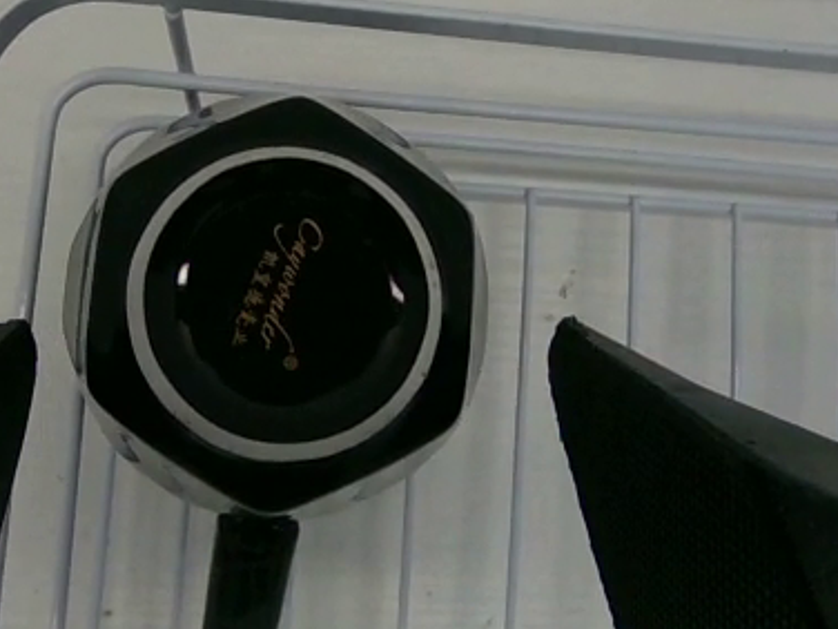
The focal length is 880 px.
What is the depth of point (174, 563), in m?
0.255
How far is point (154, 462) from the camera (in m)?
0.135
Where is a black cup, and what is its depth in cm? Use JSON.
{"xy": [277, 291], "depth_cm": 13.3}
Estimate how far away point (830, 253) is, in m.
0.270
